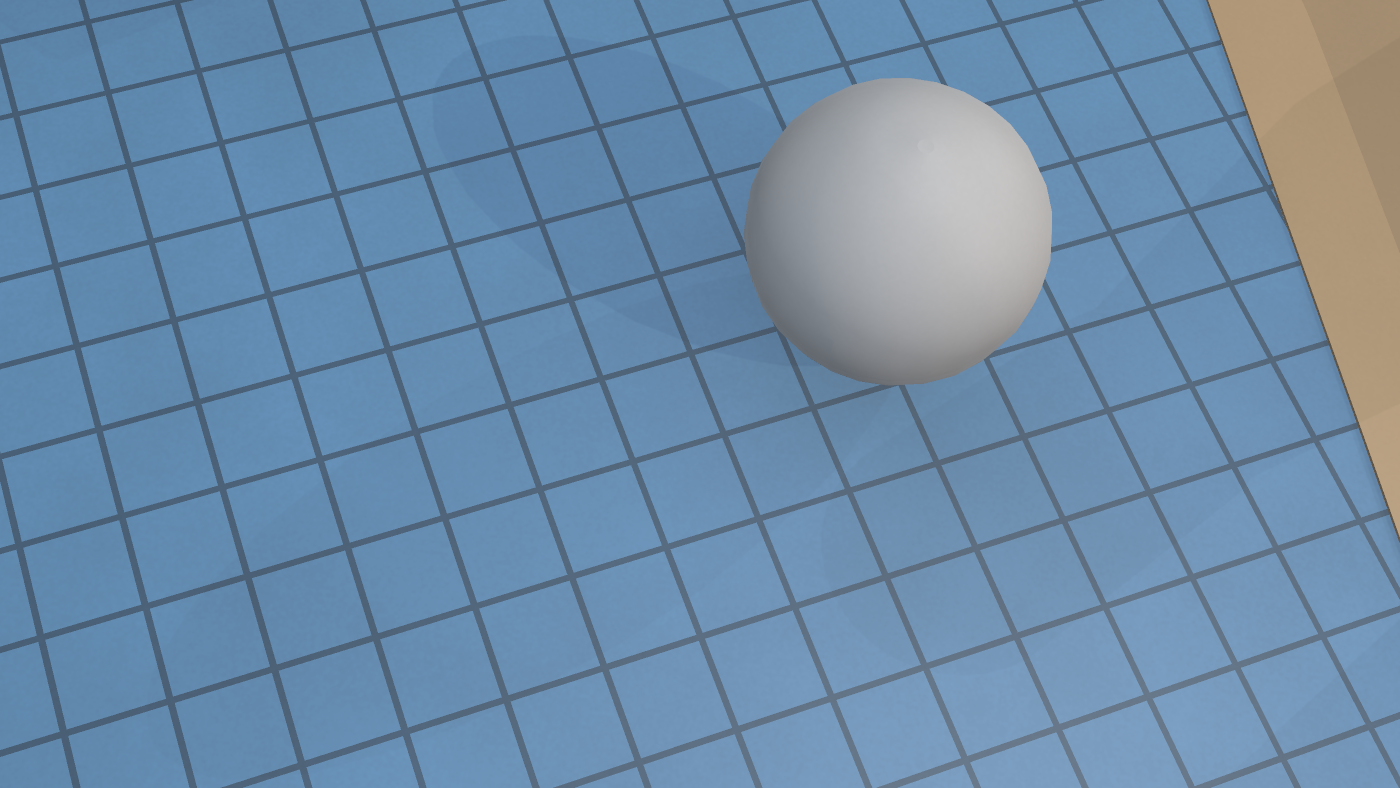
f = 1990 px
> From the camera's point of view, which is nearer: the spot at x=954, y=84 or the ball at x=898, y=231?
the ball at x=898, y=231
> What's the range from the camera to the spot at x=1234, y=232? Report lengths in inches. No need to be exact. Don't use digits.
thirteen inches
> If you stretched a string from the spot at x=322, y=627 straight to the ball at x=898, y=231, how long would it be? Report lengths in inches. No need to be exact. Don't use digits.
four inches
